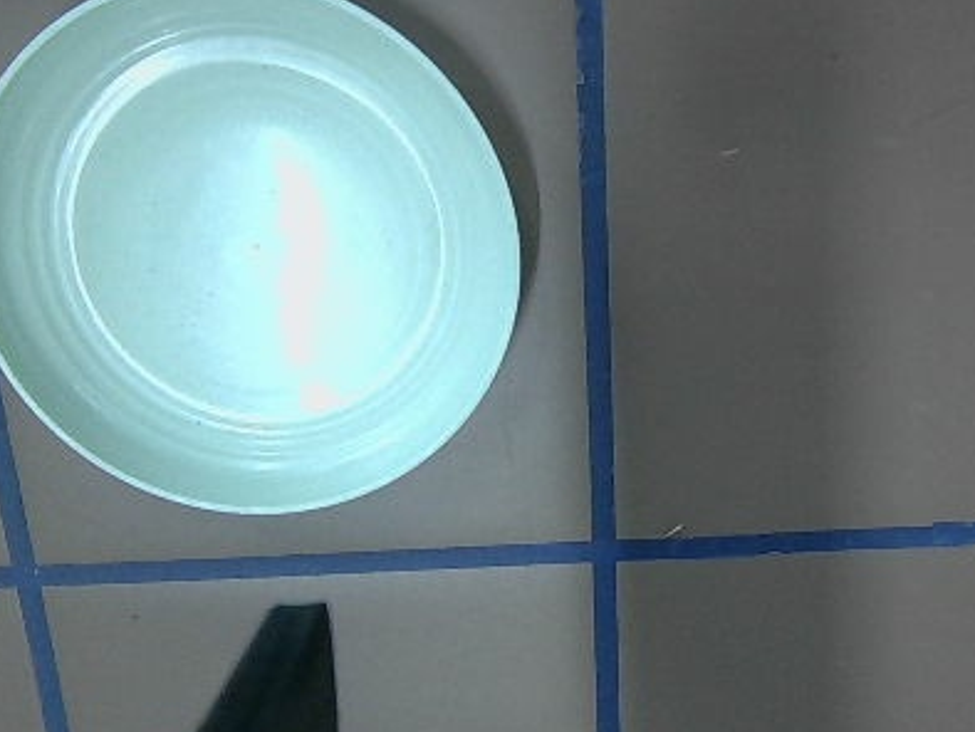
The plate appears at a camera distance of 43.4cm.
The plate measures 19.9cm across.
